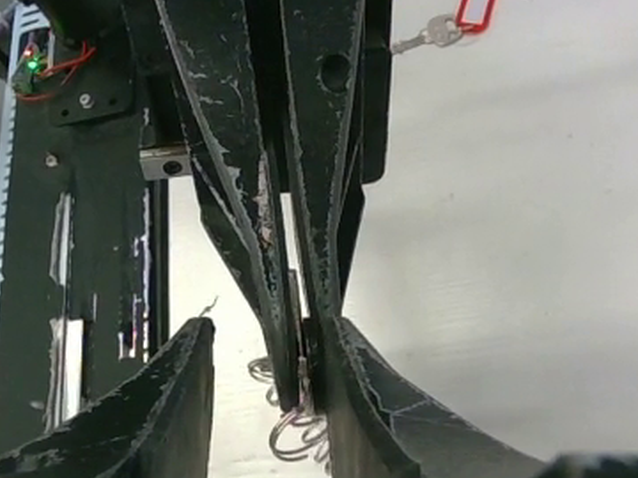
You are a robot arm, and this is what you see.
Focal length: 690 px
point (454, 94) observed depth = 470 millimeters.
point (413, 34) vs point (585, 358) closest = Point (585, 358).
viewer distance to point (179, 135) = 215 millimeters.
